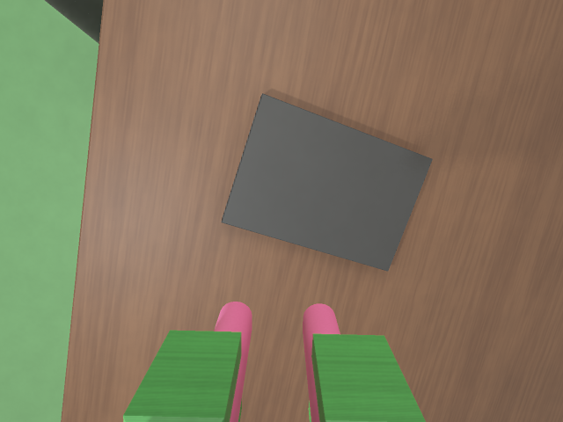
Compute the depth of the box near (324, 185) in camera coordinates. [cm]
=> It's about 35.8 centimetres away.
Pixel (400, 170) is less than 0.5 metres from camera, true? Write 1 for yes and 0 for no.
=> 1
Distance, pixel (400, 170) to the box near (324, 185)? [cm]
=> I get 9.0 centimetres.
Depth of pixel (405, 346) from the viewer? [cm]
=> Pixel (405, 346) sits about 43.8 centimetres away.
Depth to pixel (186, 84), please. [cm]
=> Roughly 33.6 centimetres from the viewpoint.
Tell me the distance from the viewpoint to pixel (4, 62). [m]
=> Roughly 0.931 metres.
